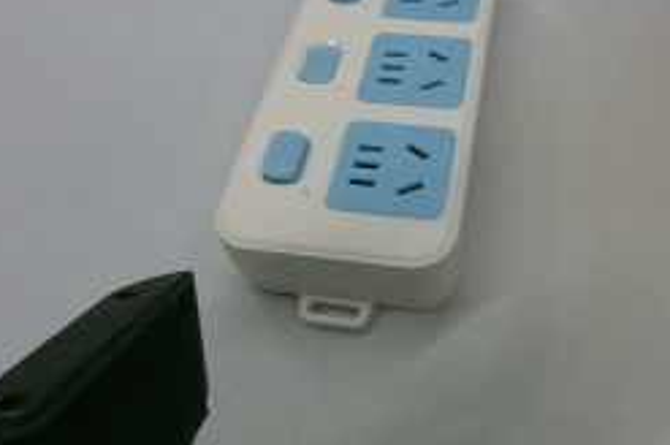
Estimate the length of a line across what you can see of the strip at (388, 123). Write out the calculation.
Physical size ≈ 7.4 cm
Edge pixels: (259, 106), (477, 135)
Apparent size = √((477 - 259)² + (135 - 106)²) = 220 px
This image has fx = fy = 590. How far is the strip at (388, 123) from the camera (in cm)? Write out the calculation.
Depth = focal length × physical size / apparent size = 590 × 7.4 / 220 = 19.8 cm
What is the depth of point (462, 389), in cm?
17.0
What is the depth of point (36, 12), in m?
0.27
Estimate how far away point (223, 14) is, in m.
0.27
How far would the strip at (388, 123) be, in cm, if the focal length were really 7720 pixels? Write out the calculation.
Depth = focal length × physical size / apparent size = 7720 × 7.4 / 220 = 259.7 cm
